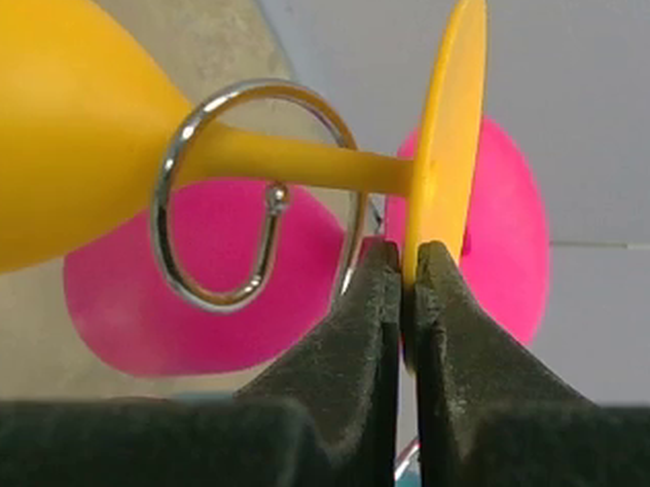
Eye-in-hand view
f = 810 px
Query: What depth would a depth sensor at the camera report for point x=13, y=360? Tell me briefly.
Result: It's about 19.6 inches away.
Query: Which is nearer in depth, point x=556, y=38 or point x=56, y=161? Tell me briefly.
Result: Should be point x=56, y=161.
Query: Tell me how far it is between point x=81, y=352 and point x=190, y=424. Tell me briefly.
Result: My estimate is 20.6 inches.
Query: Can you measure point x=556, y=38 to point x=56, y=161? Tell me briefly.
Result: Roughly 19.1 inches in a straight line.
Query: How far does the camera sit from point x=81, y=352? Tell me briefly.
Result: Approximately 21.1 inches.
Query: Which of point x=342, y=362 and point x=445, y=167 is at the greater distance from the camera? Tell me briefly.
Result: The more distant is point x=445, y=167.
Query: In three-dimensional space, how far apart are point x=342, y=362 and point x=445, y=167? Tell me briefly.
Result: Roughly 3.2 inches in a straight line.
Query: How far into the scene is point x=190, y=424, counting from the camera? Tell me briefly.
Result: Roughly 1.4 inches from the viewpoint.
